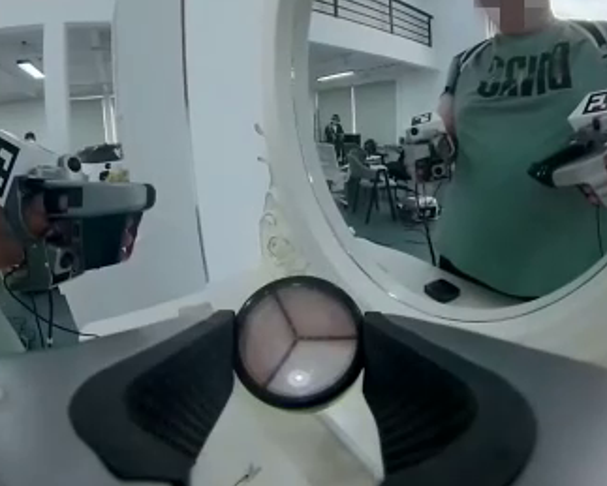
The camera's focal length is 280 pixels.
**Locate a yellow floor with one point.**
I can't spot any yellow floor.

